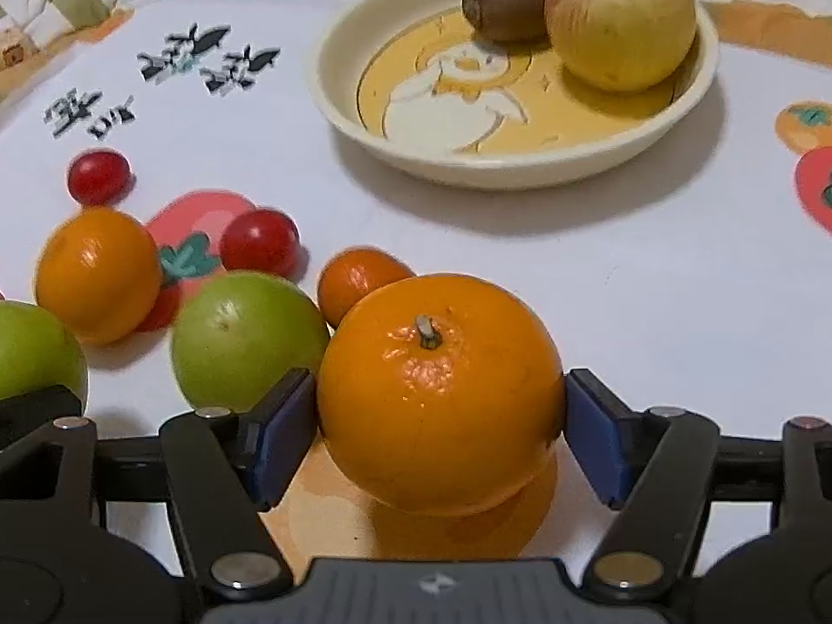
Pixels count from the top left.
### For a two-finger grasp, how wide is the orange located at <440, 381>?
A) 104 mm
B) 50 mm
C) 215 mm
B

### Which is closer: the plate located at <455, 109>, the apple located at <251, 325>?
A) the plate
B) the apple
B

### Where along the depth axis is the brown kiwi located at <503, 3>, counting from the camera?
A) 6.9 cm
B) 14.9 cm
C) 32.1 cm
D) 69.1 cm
C

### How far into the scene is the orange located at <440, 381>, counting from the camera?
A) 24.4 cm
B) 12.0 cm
B

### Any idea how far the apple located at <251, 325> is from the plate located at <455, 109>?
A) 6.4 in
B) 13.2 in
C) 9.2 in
A

